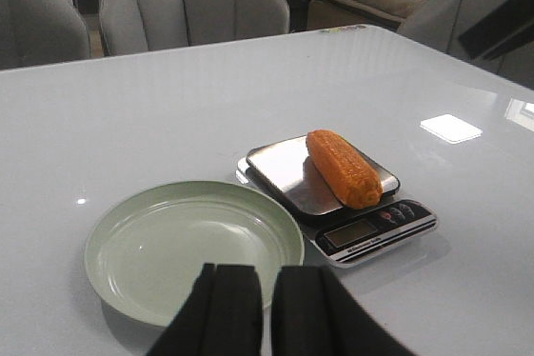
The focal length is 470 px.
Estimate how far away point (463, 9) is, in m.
1.099
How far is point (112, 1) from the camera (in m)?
1.051
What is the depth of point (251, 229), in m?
0.483
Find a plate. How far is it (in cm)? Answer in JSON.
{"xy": [149, 247], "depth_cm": 45.2}
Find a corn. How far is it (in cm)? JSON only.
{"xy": [350, 177], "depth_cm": 45.6}
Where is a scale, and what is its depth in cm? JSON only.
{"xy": [350, 236], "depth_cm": 46.2}
